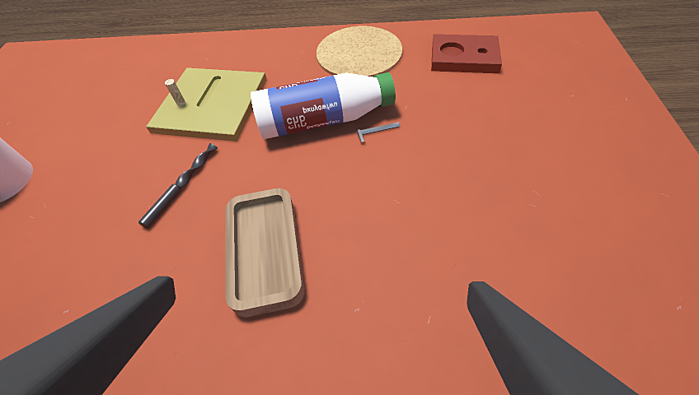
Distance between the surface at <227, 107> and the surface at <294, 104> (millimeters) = 90
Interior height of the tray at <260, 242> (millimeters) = 8
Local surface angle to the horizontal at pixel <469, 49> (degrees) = 0
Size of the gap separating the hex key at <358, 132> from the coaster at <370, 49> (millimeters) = 76
